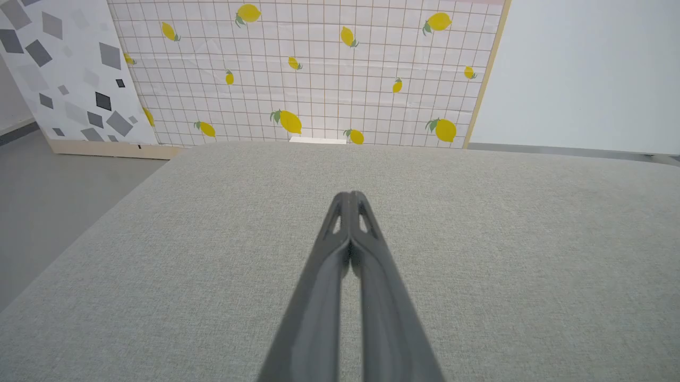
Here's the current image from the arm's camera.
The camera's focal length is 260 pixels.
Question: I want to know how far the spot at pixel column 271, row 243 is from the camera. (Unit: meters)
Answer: 0.283 meters

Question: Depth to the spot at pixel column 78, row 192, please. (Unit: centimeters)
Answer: 94.5 centimeters

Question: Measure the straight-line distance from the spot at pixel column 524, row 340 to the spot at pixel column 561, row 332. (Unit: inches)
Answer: 1.5 inches

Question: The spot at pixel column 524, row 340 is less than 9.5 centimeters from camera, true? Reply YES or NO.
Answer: NO

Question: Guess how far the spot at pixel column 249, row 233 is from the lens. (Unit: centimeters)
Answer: 29.5 centimeters

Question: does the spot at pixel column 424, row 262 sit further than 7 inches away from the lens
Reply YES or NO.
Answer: YES

